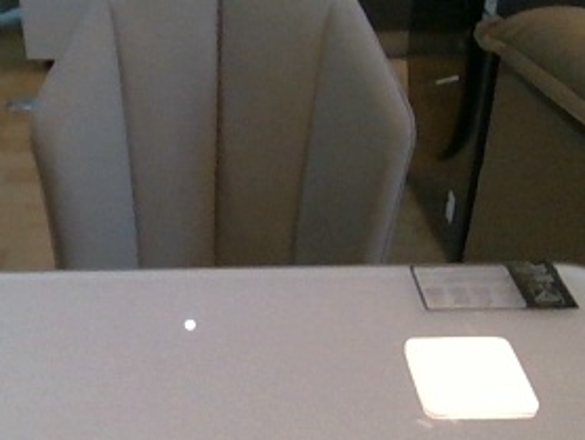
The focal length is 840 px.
What is the depth separation between the point at (497, 342) and the point at (57, 217), the farther of the two? I need it in millimetres. ~192 millimetres
How far is the point at (255, 413) to the point at (304, 182)? I need it in millimetres. ~434 millimetres
How far away from the viewer does the point at (304, 182) sit? I need it in millimetres. ~1046 millimetres
is the point at (341, 70) behind the point at (255, 413) depth-wise
(yes/no) yes
Which is closer to where the photo was taken from, the point at (314, 127) or the point at (371, 438)? the point at (371, 438)
